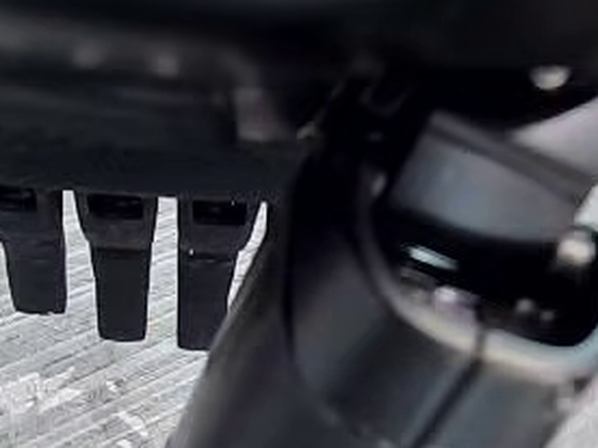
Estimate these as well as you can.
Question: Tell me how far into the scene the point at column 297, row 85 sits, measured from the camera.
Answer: about 5.9 cm

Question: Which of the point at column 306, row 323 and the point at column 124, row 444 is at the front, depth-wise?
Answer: the point at column 306, row 323

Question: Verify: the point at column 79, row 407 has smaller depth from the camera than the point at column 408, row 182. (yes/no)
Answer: no

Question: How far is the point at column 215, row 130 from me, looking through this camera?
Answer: about 6.5 cm

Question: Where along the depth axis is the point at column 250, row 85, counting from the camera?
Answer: about 5.9 cm

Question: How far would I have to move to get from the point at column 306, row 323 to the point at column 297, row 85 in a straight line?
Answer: about 2.0 cm

